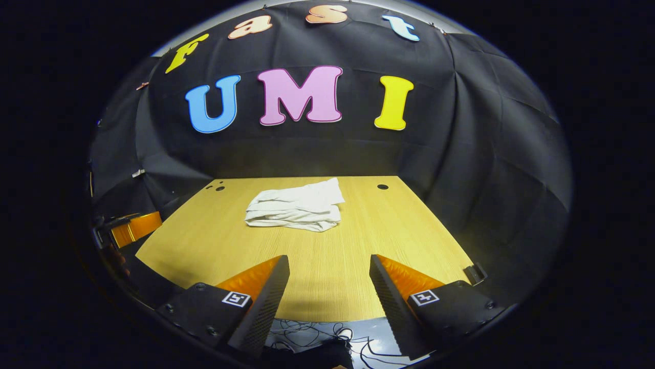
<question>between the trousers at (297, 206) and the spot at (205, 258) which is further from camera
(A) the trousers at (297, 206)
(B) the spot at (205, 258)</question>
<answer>A</answer>
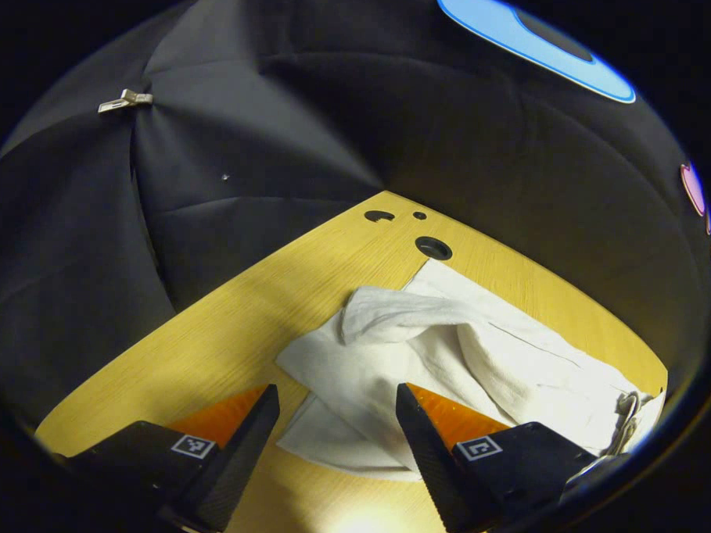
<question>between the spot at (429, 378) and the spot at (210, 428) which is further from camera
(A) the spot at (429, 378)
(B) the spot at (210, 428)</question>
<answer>A</answer>
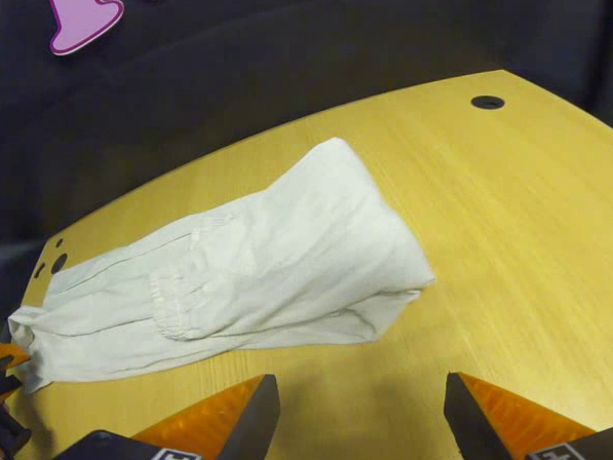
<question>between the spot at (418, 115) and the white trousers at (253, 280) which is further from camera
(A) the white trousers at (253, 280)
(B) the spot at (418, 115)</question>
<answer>B</answer>
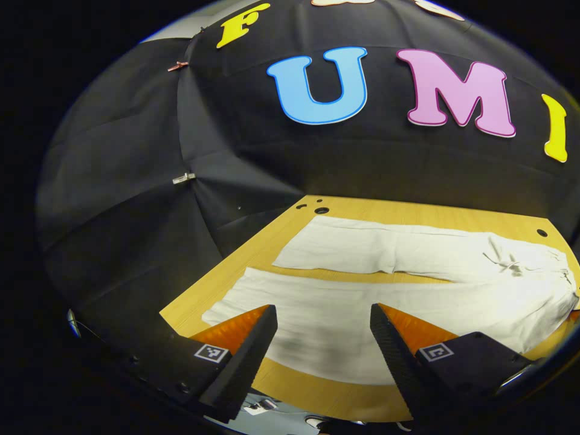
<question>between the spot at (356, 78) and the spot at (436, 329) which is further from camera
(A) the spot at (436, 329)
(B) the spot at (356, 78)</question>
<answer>B</answer>
